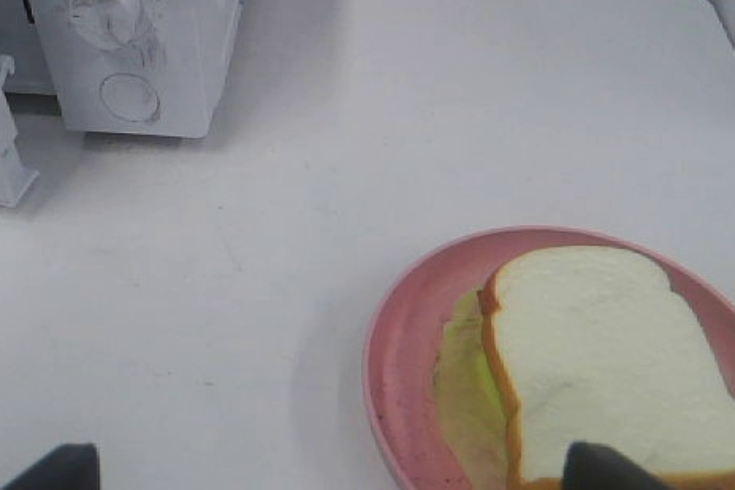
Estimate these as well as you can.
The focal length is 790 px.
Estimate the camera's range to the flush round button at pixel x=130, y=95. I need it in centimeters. approximately 49.3 cm
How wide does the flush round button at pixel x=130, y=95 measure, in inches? approximately 1.4 in
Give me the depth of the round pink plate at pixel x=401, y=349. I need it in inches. approximately 16.6 in
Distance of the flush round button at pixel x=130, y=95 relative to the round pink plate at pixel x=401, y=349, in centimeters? approximately 23.4 cm
